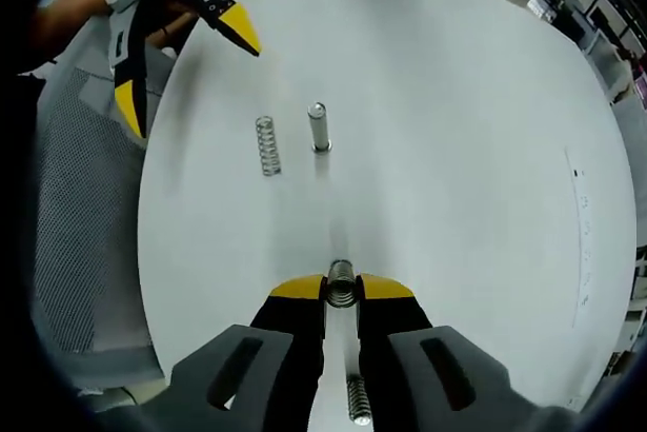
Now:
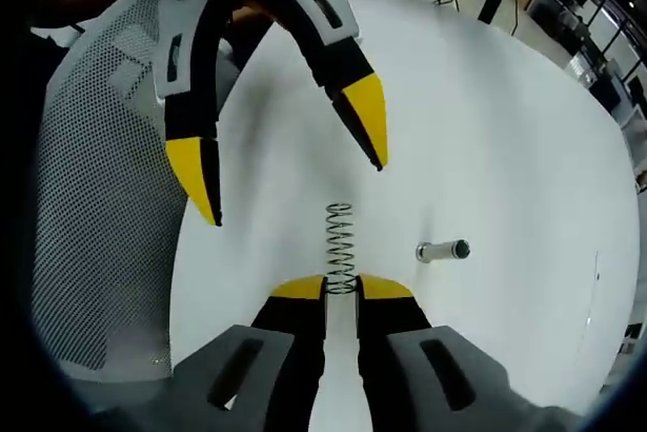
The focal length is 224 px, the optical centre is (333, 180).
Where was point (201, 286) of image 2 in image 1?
[154, 221]
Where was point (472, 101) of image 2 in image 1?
[365, 24]
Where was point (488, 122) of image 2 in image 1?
[383, 35]
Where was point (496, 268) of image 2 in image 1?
[411, 151]
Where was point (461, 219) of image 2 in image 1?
[355, 111]
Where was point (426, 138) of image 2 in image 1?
[314, 59]
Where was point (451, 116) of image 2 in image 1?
[341, 38]
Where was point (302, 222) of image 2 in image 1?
[216, 144]
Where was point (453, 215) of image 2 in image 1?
[346, 109]
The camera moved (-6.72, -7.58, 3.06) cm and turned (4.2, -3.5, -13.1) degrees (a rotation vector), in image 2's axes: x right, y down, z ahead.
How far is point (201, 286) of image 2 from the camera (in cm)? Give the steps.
Same point in image 1: (154, 221)
Lens distortion: too large to triangulate
Estimated depth ≈ 15.0 cm
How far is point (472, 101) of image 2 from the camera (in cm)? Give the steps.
Same point in image 1: (365, 24)
Lens distortion: too large to triangulate
Estimated depth ≈ 21.8 cm
